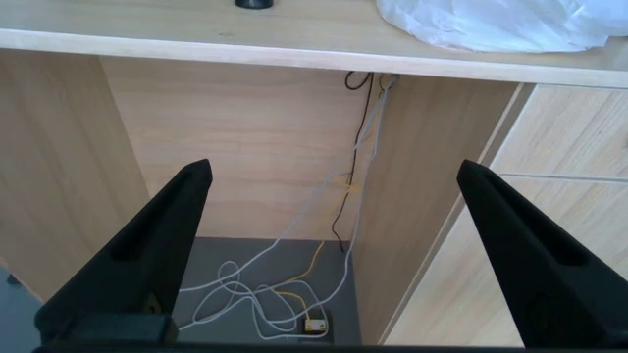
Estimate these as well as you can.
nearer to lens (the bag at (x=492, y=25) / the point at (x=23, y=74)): the bag at (x=492, y=25)
